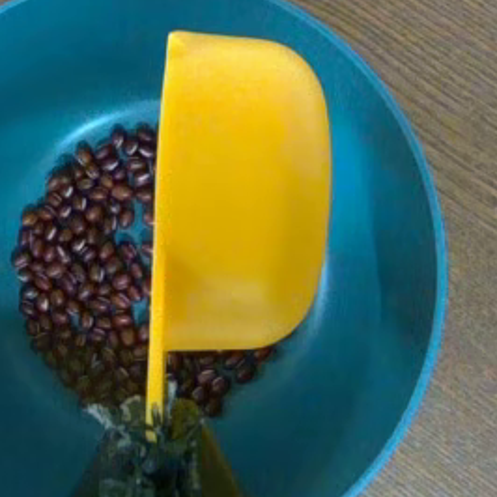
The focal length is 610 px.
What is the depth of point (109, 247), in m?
0.227
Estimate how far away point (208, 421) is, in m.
0.215
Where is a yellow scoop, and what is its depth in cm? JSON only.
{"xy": [243, 124], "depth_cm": 10.6}
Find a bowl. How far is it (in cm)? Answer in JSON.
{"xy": [45, 75], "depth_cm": 20.9}
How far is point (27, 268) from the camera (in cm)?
23.1
